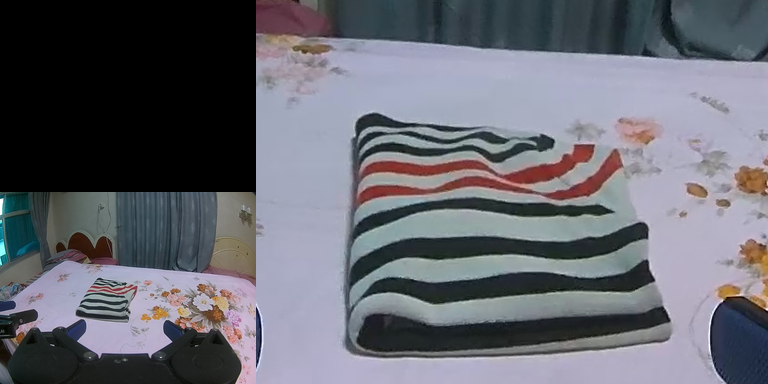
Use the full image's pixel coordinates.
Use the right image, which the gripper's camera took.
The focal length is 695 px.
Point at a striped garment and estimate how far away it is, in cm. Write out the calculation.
Pixel: (503, 236)
Opposite edges: (346, 235), (649, 235)
Size in pixels = 649 - 346 = 303 px
Physical size ≈ 21.9 cm
Distance from the camera = focal length × physical size / size in pixels = 695 × 21.9 / 303 = 50.2 cm
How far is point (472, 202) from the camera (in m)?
0.52
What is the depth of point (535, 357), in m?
0.43
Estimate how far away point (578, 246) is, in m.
0.49
